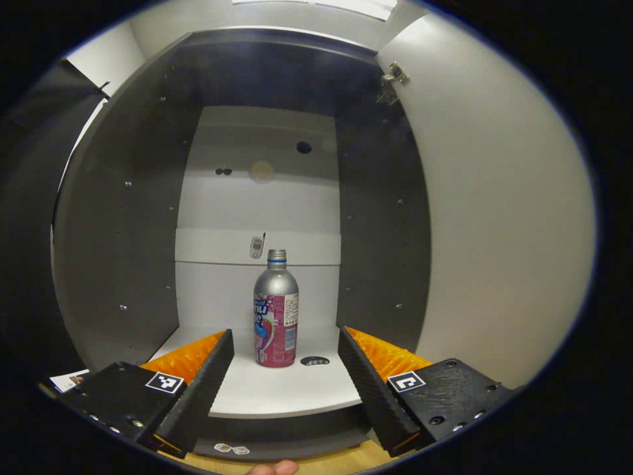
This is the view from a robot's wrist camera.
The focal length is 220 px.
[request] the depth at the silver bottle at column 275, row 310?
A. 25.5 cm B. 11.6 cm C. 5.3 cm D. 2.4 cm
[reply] A.
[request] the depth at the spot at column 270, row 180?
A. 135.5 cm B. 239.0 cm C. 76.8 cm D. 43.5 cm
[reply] D.
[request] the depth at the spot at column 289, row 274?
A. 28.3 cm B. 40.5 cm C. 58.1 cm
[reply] A.
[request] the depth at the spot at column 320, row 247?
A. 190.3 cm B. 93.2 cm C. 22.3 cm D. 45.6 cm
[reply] D.
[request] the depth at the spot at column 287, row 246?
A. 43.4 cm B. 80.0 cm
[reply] A.
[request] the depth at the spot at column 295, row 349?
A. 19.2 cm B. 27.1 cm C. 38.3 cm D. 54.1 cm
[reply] B.
